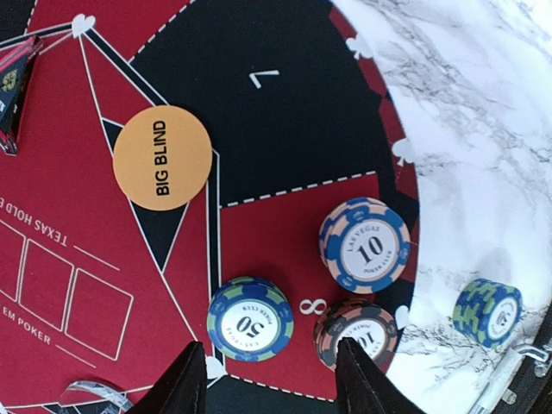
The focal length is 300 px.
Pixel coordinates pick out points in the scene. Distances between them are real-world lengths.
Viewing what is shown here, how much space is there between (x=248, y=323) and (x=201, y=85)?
0.113m

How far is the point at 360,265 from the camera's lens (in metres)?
0.123

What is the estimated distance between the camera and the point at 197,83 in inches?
5.19

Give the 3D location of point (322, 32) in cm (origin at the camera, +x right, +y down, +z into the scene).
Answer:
(2.8, -8.9, 13.5)

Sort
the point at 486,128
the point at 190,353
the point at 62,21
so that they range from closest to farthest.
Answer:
the point at 190,353 → the point at 62,21 → the point at 486,128

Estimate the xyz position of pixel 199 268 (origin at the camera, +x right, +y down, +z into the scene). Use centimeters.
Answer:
(-3.3, 3.0, 13.8)

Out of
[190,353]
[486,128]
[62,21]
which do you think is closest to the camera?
[190,353]

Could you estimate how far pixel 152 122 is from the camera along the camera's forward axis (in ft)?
0.420

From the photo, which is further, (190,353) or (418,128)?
(418,128)

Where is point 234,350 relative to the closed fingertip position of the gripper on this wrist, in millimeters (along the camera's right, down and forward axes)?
(-17, 16, 34)

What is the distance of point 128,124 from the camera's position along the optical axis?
12.7 centimetres

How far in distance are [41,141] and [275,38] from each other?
13.6 cm

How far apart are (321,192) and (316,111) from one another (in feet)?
0.129

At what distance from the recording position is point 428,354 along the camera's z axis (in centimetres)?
15.6

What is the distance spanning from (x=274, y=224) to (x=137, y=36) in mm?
120

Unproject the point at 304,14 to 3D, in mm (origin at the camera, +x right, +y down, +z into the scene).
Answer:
(19, -100, 134)

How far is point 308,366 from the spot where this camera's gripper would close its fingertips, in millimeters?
67

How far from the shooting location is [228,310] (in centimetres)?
12.6

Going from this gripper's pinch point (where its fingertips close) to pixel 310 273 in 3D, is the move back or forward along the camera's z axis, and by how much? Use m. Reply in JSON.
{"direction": "forward", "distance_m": 0.049}

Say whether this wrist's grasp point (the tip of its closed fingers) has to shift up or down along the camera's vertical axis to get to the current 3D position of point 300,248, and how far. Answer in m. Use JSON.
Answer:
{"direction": "up", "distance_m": 0.031}

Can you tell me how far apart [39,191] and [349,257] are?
161 millimetres

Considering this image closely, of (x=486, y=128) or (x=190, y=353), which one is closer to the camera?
(x=190, y=353)

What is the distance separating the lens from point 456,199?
15.0cm

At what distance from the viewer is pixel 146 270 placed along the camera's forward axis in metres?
0.136

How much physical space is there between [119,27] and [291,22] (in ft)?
0.302

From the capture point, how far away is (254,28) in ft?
0.434
